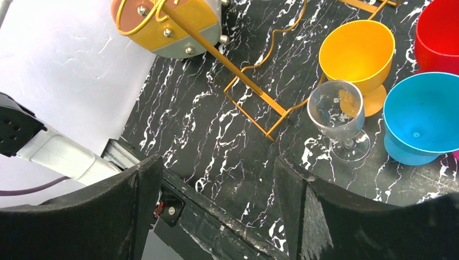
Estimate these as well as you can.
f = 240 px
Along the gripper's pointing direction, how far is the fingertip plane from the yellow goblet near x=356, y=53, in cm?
21.8 centimeters

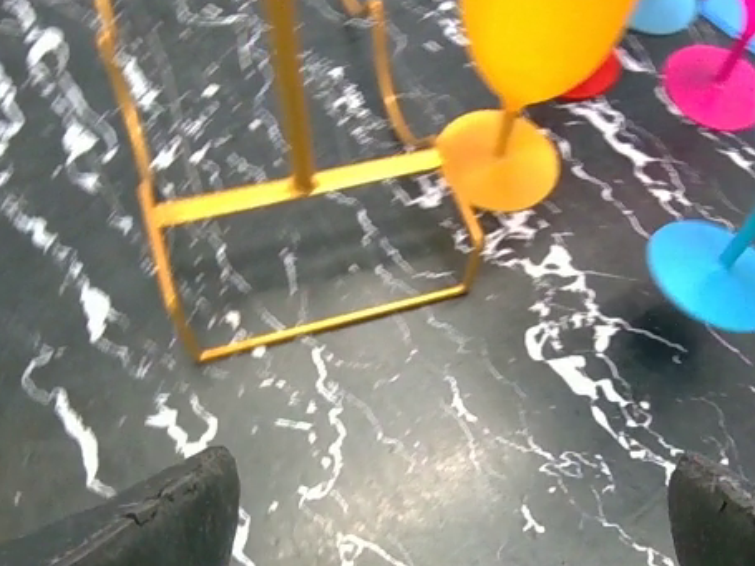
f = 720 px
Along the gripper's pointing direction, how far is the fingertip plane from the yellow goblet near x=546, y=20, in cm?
21.8 centimeters

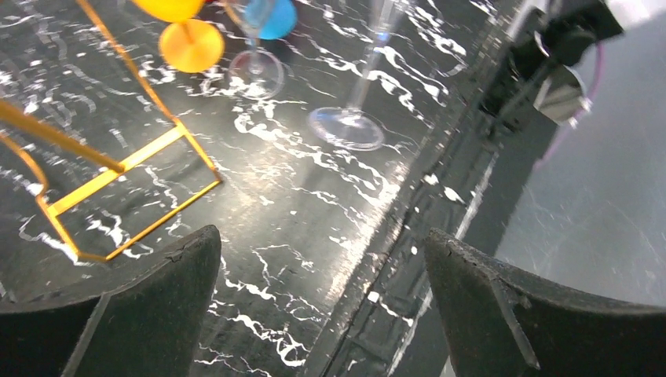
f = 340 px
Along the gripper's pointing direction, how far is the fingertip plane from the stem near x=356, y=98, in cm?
29.6 centimeters

